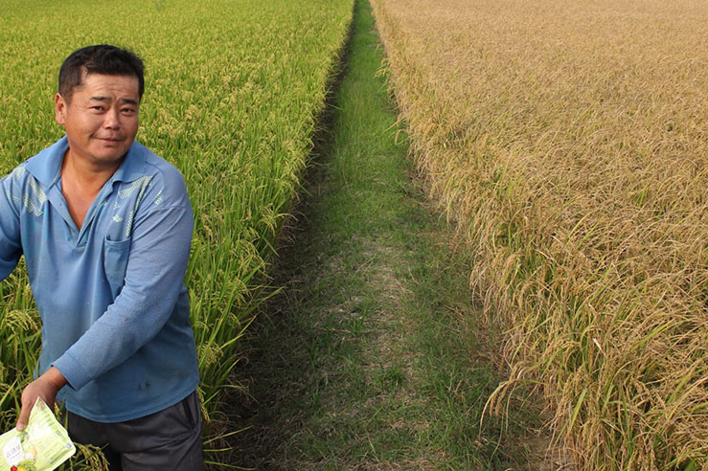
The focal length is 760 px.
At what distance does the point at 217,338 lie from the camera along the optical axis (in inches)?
105

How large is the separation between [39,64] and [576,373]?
779 cm

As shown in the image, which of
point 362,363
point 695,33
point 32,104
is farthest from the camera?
point 695,33

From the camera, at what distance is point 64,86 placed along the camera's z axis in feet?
5.51

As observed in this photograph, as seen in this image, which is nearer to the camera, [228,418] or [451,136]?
[228,418]

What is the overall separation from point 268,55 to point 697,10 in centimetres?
1188

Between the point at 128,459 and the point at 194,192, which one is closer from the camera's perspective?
the point at 128,459

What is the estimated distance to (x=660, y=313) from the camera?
7.16ft

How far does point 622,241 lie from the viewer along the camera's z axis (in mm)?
2796

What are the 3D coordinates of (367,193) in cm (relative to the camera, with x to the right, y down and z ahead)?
(9, -30, 553)

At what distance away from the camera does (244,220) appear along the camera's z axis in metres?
3.64

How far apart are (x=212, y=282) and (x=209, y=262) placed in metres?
0.21

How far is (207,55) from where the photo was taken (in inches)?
367

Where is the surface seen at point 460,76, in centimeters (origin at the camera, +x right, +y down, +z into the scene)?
(91, -138, 669)

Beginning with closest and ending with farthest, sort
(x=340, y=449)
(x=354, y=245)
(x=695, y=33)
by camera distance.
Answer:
(x=340, y=449) → (x=354, y=245) → (x=695, y=33)

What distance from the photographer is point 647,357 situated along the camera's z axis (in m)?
2.09

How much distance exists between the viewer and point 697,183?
356 centimetres

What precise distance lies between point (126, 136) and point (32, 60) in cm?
796

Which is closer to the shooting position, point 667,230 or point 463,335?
point 667,230

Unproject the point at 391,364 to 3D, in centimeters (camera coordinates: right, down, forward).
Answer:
(16, 55, 328)

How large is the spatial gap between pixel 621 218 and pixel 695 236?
263mm

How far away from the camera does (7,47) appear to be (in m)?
9.98

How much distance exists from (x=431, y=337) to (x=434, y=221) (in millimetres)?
1718
